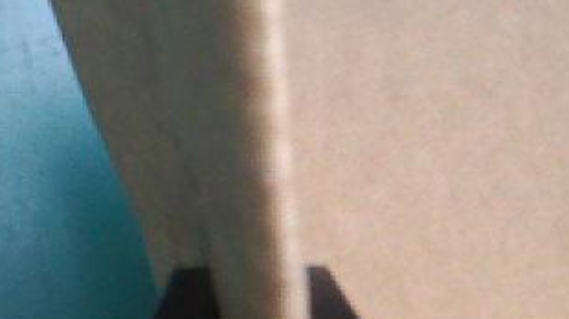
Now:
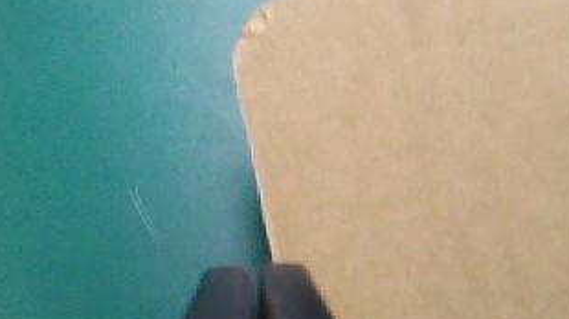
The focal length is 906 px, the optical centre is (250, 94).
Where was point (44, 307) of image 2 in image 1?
out of view
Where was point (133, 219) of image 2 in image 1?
out of view
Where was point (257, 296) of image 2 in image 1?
on the gripper
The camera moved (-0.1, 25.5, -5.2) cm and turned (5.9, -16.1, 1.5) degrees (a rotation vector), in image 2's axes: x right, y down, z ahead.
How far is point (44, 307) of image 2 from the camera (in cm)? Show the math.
In image 1: out of view, so can't triangulate
Estimated depth ≈ 27.2 cm
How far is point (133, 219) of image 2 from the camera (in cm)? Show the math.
In image 1: out of view, so can't triangulate
Estimated depth ≈ 28.1 cm
